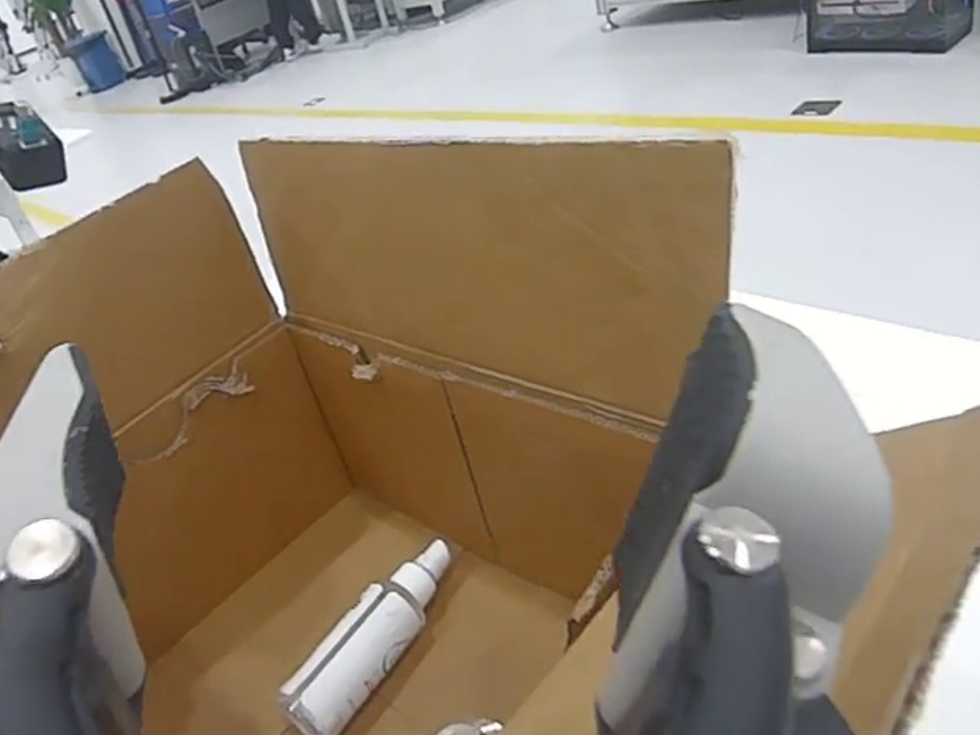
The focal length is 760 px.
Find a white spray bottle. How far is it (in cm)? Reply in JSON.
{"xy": [364, 644], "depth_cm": 42.6}
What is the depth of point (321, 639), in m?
0.470
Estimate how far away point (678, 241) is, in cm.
27.3
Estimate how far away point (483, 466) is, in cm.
43.7
